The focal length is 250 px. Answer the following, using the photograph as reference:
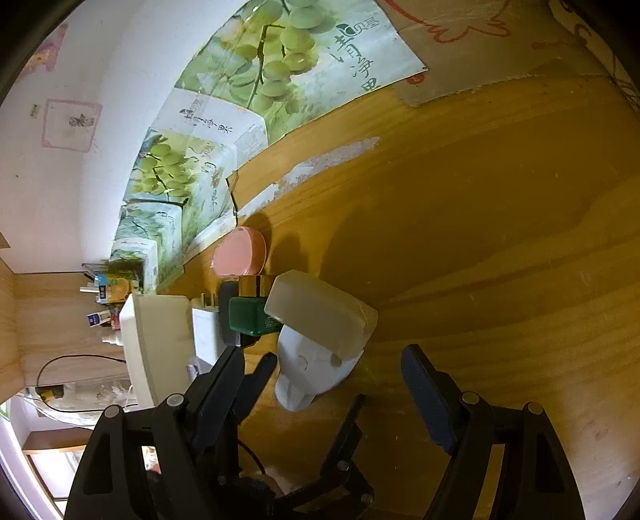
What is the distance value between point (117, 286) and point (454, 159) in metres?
0.67

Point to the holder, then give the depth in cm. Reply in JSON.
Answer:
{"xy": [304, 372], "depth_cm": 15.6}

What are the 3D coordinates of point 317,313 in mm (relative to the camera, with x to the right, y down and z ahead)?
(-3, 16, 125)

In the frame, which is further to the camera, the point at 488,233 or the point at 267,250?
the point at 267,250

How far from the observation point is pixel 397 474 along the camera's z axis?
5.26 inches

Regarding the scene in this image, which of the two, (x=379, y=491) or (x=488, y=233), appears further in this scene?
(x=379, y=491)

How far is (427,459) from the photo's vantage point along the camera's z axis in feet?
0.40

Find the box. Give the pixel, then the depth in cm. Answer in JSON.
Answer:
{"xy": [320, 312], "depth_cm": 12.4}

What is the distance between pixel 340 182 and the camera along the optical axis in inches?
6.26

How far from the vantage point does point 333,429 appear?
0.548 feet

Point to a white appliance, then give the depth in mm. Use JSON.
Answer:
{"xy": [156, 340], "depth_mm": 243}

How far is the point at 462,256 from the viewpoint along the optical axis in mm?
115

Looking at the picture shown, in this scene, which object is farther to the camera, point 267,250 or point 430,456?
point 267,250

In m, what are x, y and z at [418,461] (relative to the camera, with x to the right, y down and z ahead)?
(0.064, 0.121, 0.126)

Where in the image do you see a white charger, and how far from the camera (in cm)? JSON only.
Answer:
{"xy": [206, 328], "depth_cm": 21.7}

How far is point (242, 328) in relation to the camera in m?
0.17

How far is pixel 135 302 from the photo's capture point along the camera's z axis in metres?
0.23

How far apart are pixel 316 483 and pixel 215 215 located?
0.27 meters

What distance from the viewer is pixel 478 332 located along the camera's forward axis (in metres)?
0.11

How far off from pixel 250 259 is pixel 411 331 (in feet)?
0.44

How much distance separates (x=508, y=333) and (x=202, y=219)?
0.33 m
